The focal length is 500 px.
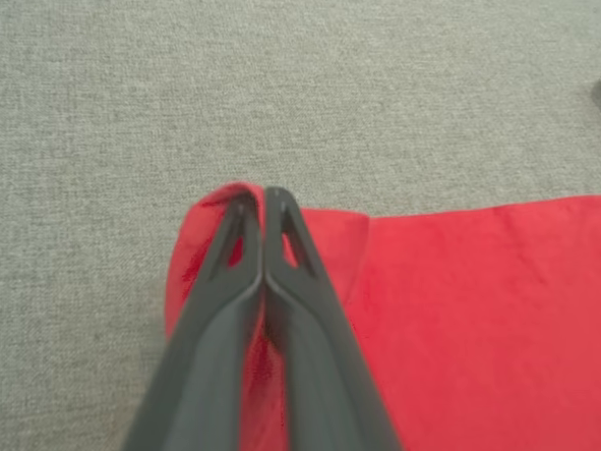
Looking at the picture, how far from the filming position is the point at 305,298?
77mm

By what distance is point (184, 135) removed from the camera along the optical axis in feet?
0.60

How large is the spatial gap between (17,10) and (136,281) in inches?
5.32

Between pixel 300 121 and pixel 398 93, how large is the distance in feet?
0.18

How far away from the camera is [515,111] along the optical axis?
24.7cm

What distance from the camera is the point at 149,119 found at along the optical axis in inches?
7.19

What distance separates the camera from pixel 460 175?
0.705 feet

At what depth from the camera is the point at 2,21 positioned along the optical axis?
7.32 inches

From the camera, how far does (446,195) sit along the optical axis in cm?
20.7

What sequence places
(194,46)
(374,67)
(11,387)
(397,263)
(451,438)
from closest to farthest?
(11,387)
(451,438)
(397,263)
(194,46)
(374,67)

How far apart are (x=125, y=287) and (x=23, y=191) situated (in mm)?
48

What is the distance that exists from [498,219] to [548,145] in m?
0.07

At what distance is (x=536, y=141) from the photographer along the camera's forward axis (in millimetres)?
241

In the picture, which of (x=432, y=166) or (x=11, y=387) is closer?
(x=11, y=387)

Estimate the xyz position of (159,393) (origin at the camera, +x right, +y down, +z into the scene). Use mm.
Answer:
(-17, 21, 62)

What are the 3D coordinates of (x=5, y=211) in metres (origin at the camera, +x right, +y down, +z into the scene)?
(-0.095, -0.004, 0.150)

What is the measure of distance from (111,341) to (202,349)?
9.0cm

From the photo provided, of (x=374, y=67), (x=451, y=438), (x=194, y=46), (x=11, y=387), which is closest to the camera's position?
(x=11, y=387)

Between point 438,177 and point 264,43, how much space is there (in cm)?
9.8

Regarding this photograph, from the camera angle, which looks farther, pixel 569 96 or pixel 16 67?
pixel 569 96

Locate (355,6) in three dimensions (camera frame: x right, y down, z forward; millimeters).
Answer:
(30, -118, 261)

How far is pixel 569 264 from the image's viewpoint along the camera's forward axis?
20.2cm

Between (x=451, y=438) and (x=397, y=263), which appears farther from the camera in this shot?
(x=397, y=263)
